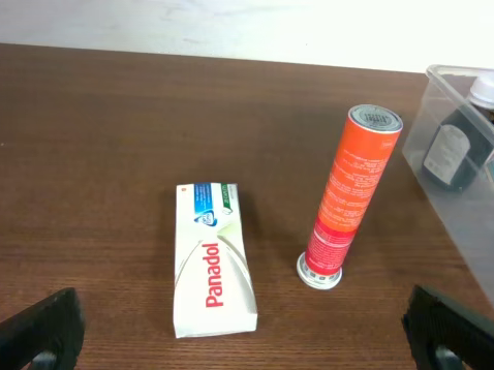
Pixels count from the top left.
Tell me how much farther the gripper must advance to line up with the white cap at pixel (493, 87). (Unit: centimeters) Leave out the unit.
26.3
Tell me how much farther the gripper must advance to line up with the white Panadol box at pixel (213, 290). (Unit: centimeters) Leave out the unit.
9.0
In the wrist image, what vertical offset does the white cap at pixel (493, 87) have from the end effector's pointing axis? (Unit: centimeters) Leave out the unit. Positive means up.
1.7
am I lined up on the white Panadol box to within 3 centimetres
no
The white cap at pixel (493, 87): left or right of the hand?
right
